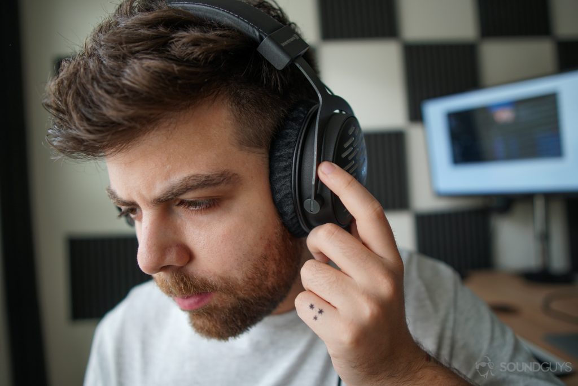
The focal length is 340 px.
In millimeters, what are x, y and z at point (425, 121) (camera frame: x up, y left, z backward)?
(340, -655, -1604)

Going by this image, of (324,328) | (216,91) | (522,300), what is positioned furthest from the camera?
(522,300)

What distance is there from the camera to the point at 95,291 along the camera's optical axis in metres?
1.60

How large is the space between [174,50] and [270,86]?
0.18m

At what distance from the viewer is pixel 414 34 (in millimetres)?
1671

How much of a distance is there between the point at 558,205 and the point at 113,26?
2095mm

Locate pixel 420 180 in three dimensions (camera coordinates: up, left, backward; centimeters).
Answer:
(6, -66, -169)

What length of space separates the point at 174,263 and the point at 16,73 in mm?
1459

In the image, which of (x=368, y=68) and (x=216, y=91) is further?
(x=368, y=68)

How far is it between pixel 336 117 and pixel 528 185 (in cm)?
123

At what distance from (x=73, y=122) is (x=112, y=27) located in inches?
7.3

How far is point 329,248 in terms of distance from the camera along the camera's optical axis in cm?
50

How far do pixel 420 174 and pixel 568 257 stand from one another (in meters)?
0.91

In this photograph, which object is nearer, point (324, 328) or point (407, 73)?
point (324, 328)

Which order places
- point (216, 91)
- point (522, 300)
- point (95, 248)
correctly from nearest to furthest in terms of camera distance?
point (216, 91) → point (522, 300) → point (95, 248)

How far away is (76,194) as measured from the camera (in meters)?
1.55

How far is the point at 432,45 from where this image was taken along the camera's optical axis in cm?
168

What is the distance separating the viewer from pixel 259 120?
0.62 meters

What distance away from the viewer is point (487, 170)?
146 centimetres

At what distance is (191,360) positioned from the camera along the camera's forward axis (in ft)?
2.48

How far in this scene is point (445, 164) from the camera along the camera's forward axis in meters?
1.58

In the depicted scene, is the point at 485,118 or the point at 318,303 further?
the point at 485,118

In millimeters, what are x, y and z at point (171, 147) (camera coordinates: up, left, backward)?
(74, 193, -549)
